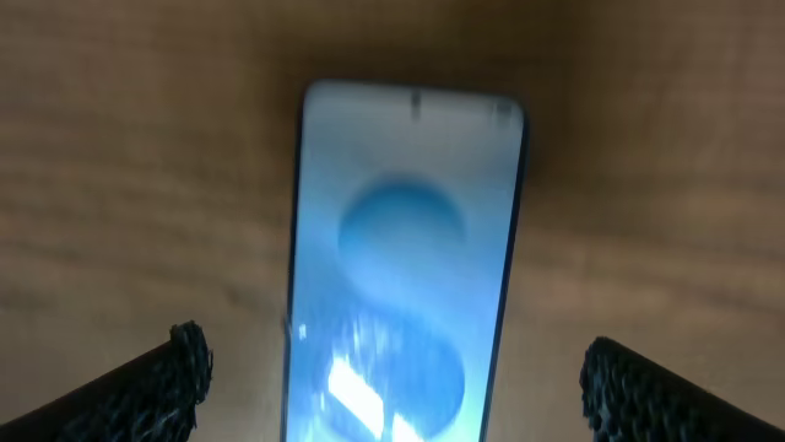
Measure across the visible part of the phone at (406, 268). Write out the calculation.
Actual span ≈ 7.3 cm
Endpoints: (291, 259), (506, 276)
Span in the image = √((506 − 291)² + (276 − 259)²) = 216 px
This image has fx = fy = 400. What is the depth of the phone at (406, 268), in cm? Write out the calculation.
Distance = focal length × actual span ÷ span in the image = 400 × 7.3 ÷ 216 = 13.5 cm
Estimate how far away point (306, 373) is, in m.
0.139
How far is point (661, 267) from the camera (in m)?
0.147
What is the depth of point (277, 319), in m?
0.146
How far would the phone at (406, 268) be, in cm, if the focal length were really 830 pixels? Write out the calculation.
Distance = focal length × actual span ÷ span in the image = 830 × 7.3 ÷ 216 = 28.1 cm
